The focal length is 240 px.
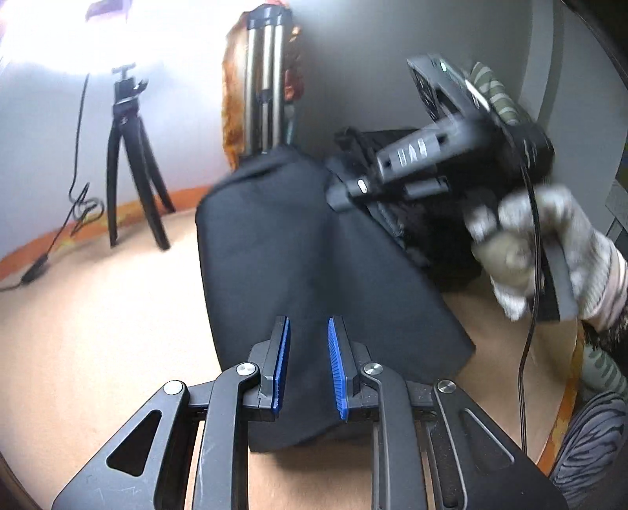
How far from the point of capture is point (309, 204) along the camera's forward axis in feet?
0.595

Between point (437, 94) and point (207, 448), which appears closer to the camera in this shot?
point (207, 448)

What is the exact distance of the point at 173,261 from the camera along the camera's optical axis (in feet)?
0.794

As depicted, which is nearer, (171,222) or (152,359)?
(152,359)

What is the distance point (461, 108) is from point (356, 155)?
0.213 meters

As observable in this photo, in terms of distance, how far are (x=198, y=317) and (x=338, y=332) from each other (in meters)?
0.151

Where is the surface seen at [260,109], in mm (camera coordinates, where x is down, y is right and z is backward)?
(-207, -67, -278)

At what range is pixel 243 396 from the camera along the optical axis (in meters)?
0.067

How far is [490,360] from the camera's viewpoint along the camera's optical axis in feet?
0.649

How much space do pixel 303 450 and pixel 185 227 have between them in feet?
0.932

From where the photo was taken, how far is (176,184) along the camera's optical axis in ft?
1.137

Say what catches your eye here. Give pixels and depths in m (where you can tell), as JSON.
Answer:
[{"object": "pants", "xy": [306, 251]}, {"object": "small black tripod", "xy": [130, 156], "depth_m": 0.182}, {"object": "silver tripod", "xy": [267, 79], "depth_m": 0.250}, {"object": "tan table", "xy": [98, 334]}]

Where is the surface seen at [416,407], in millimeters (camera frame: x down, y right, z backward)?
(48, 35, -61)

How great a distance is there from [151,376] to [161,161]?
1.038 ft

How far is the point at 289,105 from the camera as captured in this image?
0.996 ft

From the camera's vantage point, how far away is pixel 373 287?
0.153 metres

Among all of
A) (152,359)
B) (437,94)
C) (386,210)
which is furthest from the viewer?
(386,210)

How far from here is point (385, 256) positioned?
0.164 metres
